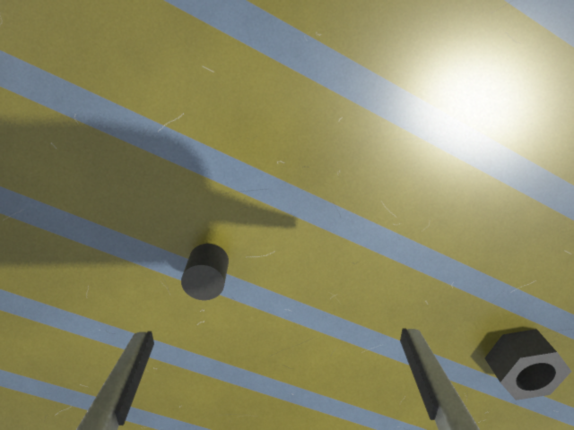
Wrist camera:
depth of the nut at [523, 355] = 0.195 m
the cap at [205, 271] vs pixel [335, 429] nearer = the cap at [205, 271]
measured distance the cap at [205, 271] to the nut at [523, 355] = 0.166 m
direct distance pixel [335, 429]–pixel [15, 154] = 0.230 m
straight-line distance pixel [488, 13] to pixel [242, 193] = 0.117 m
